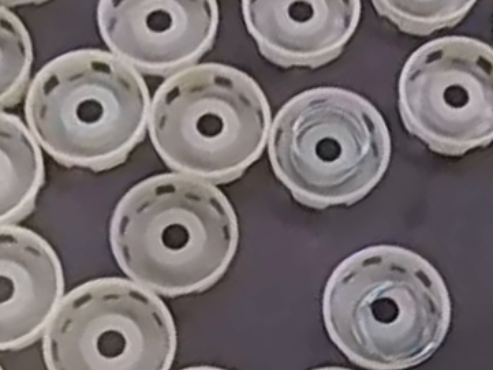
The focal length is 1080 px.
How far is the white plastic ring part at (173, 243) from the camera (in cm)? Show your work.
Endpoints: (108, 234), (239, 234)
True span ≈ 6.7 cm
Apparent span = 239 - 108 = 131 px
Distance = focal length * true span / apparent span = 1080 * 6.7 / 131 = 55.2 cm
